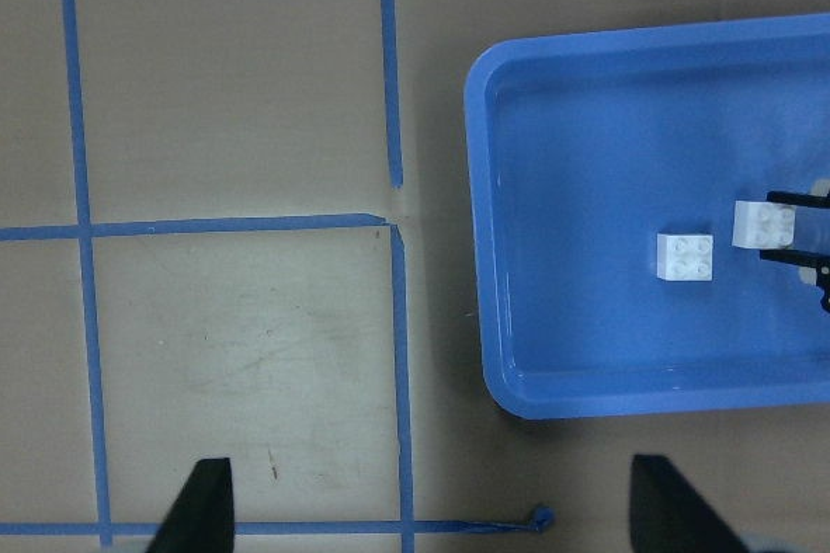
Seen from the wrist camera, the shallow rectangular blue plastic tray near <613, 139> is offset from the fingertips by one hundred fifty-two millimetres to the right.
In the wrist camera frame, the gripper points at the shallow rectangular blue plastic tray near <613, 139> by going up.
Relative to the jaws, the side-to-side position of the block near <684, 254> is one hundred ninety-six millimetres to the right.
